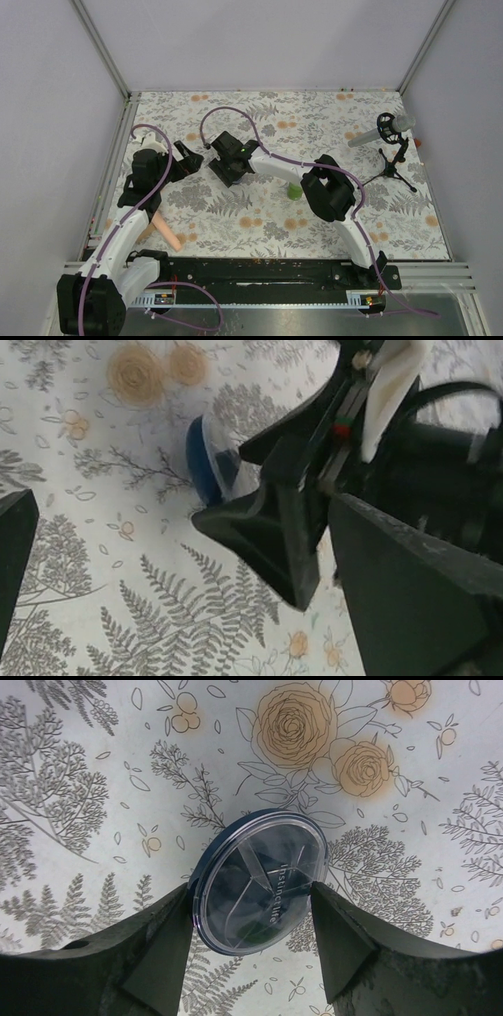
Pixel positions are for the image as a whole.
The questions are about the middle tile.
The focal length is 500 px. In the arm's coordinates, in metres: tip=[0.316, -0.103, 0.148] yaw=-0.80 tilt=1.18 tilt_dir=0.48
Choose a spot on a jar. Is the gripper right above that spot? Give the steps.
Jar: at (203, 462)
Going straight down, the gripper lands at: (32, 524)
Error right in the image ≈ 0.101 m
Error up in the image ≈ 0.041 m
Image right, in the arm's axes = (cos(yaw), sin(yaw)) = (cos(-0.80), sin(-0.80)) = (0.697, -0.717)
Image up, in the arm's axes = (-sin(yaw), cos(yaw)) = (0.717, 0.697)
Move = error right × image right + error up × image up = 0.101 × (0.697, -0.717) + 0.041 × (0.717, 0.697) = (0.100, -0.044) m
Target = tip + move = (0.316, -0.103) + (0.100, -0.044) = (0.416, -0.147) m
Distance to move = √(0.100² + (-0.044)²) = 0.109 m
Lined up (within 0.02 m)? 0.109 ≥ 0.02, so no
